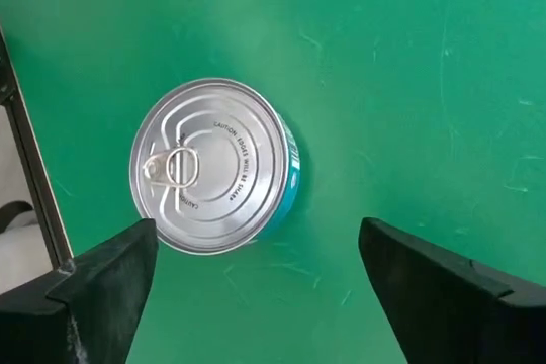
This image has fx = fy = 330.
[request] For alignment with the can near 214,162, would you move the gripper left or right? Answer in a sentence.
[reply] In this image, the can near 214,162 sits on the gripper's left.
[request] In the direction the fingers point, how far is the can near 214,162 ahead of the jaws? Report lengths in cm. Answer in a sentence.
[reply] Looking down the gripper's axis, the fingertips are behind the can near 214,162 by 6.2 cm.
